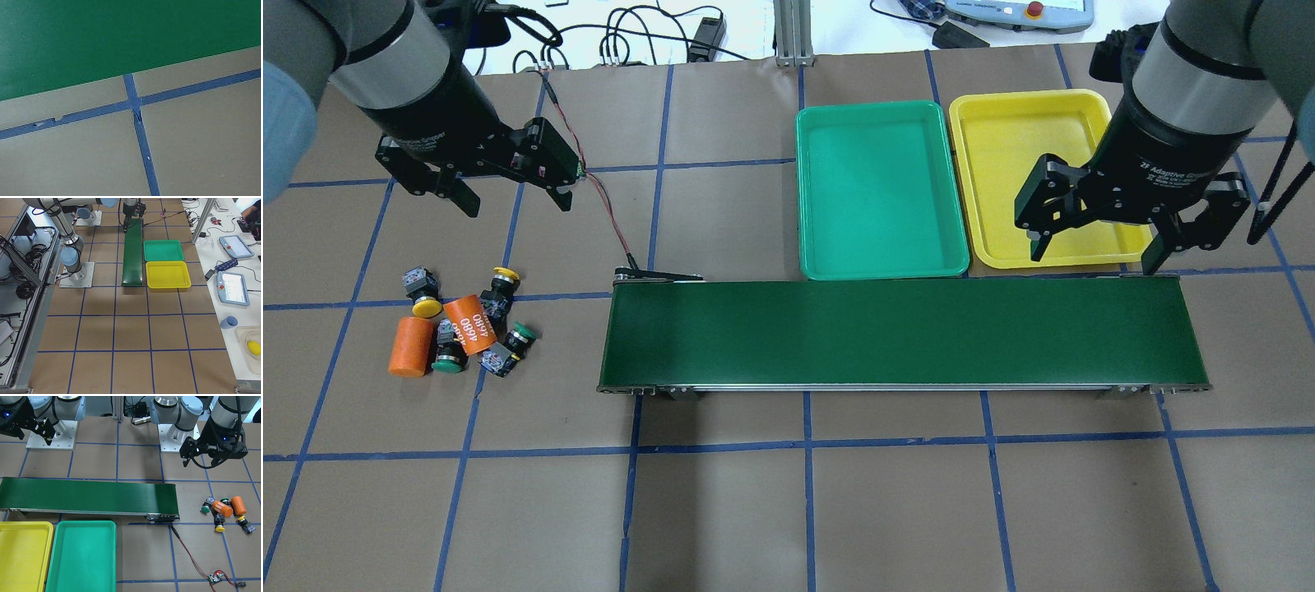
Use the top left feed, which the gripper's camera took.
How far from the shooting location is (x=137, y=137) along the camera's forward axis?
51.1 cm

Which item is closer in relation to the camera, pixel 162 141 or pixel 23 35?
pixel 23 35

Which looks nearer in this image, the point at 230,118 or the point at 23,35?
the point at 23,35

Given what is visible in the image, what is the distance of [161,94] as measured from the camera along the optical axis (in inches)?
19.44

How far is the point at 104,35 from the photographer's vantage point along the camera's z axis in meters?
0.393

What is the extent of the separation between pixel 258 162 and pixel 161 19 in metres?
0.232

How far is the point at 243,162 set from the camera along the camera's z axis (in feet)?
1.739

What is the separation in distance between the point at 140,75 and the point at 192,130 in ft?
0.286

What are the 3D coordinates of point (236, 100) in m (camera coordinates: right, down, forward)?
(0.116, 0.002, 0.501)

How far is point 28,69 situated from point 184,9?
14.6 centimetres

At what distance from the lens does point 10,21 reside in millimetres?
387

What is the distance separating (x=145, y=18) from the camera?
389 millimetres

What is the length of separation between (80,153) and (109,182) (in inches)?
1.96

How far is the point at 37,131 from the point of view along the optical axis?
50.3 cm

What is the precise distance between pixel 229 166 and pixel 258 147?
0.040 m

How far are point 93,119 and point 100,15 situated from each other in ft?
0.487

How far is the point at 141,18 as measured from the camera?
389mm

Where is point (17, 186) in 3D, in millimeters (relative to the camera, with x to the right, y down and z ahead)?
(-127, 99, 527)

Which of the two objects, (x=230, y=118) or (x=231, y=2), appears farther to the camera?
(x=230, y=118)

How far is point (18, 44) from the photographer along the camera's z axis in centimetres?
39.3

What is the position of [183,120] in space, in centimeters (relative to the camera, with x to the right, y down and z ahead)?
(5.8, 2.4, 50.7)
